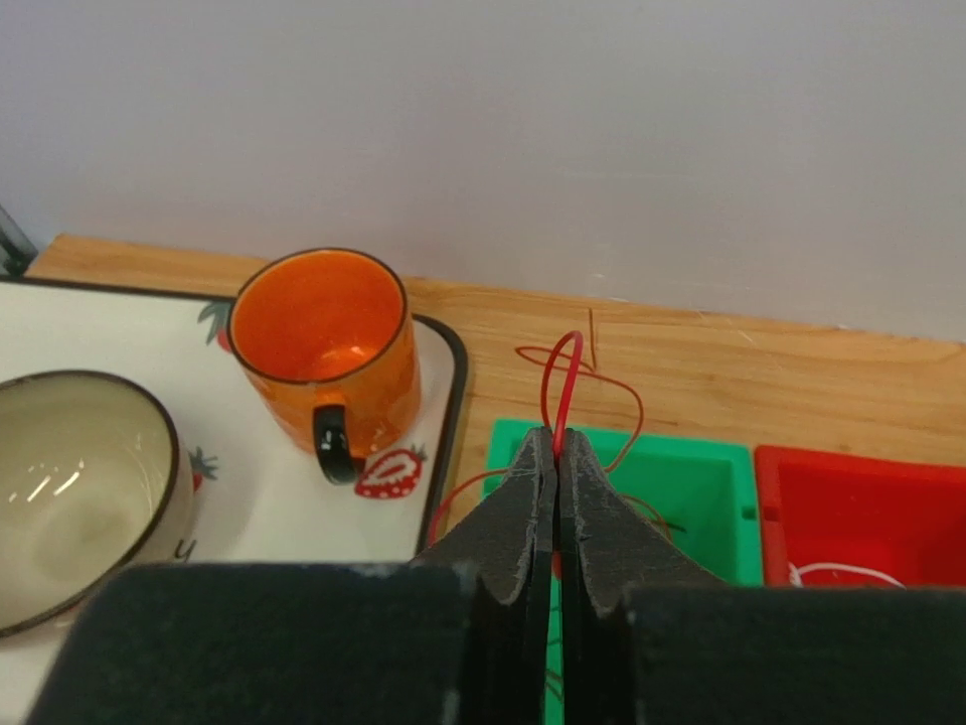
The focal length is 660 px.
Find the true width of the shiny orange cup.
(1) 4.1 cm (2) 5.9 cm (3) 8.3 cm
3
In three-dimensional space, how far apart are the strawberry-print tray at (0, 328) and the shiny orange cup at (322, 320)?
(1) 90.9 cm (2) 21.9 cm (3) 44.6 cm (4) 185.5 cm
2
Depth reading at the strawberry-print tray?
(1) 90.2 cm (2) 134.5 cm (3) 40.6 cm (4) 60.5 cm
3
What depth does the camera see the shiny orange cup at?
(1) 37.3 cm (2) 17.8 cm (3) 78.2 cm
1
